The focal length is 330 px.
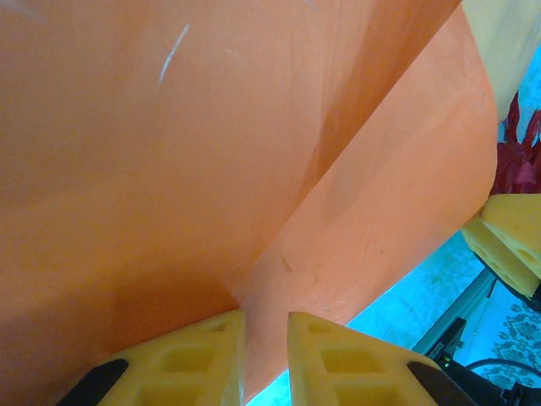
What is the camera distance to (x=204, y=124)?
0.07 m

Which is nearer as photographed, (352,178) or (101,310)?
(101,310)

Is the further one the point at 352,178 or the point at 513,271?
the point at 513,271

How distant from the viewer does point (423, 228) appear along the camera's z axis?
165 mm

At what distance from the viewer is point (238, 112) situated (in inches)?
2.78

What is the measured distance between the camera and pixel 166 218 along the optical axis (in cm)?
6.8

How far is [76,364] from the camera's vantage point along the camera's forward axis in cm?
6.6

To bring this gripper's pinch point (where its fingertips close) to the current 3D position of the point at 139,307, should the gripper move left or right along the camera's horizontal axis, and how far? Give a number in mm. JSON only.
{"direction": "left", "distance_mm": 28}

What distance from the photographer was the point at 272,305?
0.10 meters

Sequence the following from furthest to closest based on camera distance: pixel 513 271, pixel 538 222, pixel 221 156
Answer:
pixel 513 271, pixel 538 222, pixel 221 156

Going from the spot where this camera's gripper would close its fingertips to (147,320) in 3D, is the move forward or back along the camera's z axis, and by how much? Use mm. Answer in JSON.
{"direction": "back", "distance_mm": 20}

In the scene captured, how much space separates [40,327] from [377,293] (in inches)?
5.31

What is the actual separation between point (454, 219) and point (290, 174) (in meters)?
0.14

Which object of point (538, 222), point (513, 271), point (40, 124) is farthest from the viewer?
point (513, 271)

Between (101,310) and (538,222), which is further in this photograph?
(538,222)

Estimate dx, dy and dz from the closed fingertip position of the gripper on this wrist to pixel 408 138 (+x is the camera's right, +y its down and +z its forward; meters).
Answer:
(0.054, -0.060, 0.032)

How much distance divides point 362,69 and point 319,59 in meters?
0.02

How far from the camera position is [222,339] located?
73 mm

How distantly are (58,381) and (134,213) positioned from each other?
0.04 m

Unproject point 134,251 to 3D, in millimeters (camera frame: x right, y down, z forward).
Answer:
(-26, 9, 66)

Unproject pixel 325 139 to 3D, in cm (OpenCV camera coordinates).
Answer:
(1.7, -1.9, 9.3)

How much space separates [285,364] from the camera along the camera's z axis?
115 mm

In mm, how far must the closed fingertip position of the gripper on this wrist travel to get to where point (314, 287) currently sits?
26

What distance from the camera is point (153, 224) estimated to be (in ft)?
0.22

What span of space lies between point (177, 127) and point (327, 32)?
45mm

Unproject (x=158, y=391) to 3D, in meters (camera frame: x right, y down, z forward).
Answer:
(-0.019, 0.033, 0.059)
